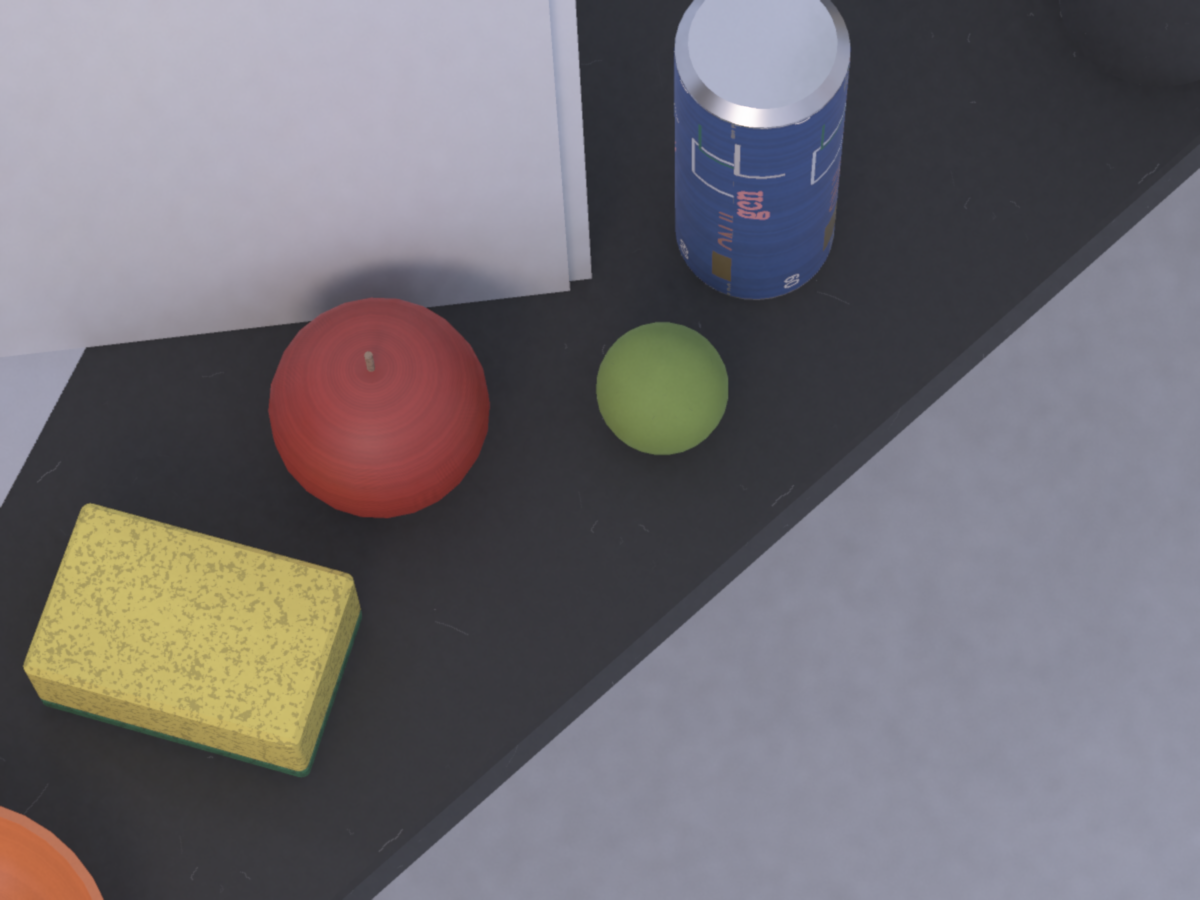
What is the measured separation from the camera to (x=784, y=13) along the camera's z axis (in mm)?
1065

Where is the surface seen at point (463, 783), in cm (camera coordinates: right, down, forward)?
(-4.3, 10.6, 111.7)

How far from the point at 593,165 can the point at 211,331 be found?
0.141 metres

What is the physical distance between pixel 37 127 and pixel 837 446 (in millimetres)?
289

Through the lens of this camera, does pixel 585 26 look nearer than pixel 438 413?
No

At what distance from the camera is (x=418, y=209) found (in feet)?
3.636

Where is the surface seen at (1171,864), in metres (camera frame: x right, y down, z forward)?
(0.294, 0.213, 1.813)

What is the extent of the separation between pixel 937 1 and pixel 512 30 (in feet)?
0.835

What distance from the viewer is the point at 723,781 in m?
1.835

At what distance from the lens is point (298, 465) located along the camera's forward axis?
3.653 ft

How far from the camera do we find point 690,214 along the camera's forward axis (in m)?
1.137

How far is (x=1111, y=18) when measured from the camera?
1.155 m

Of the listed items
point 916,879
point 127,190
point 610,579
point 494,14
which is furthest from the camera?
point 916,879

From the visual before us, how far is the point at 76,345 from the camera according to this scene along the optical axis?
1.173 meters

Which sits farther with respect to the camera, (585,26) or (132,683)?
(585,26)

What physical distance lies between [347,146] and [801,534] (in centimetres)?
85.3

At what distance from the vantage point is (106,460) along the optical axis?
3.807 ft
